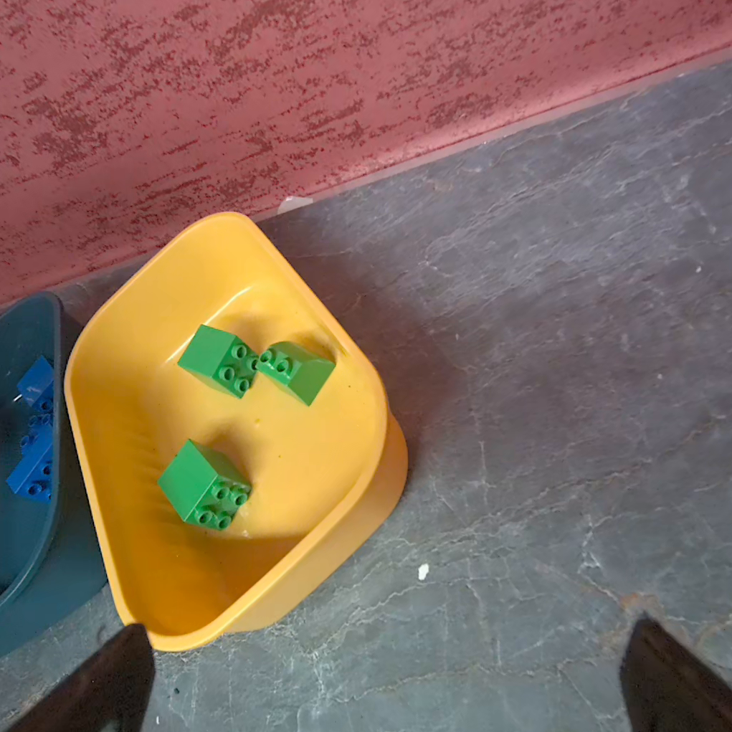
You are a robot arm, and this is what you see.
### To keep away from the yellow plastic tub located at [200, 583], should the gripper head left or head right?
Right

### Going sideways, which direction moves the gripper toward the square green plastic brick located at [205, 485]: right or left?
Left

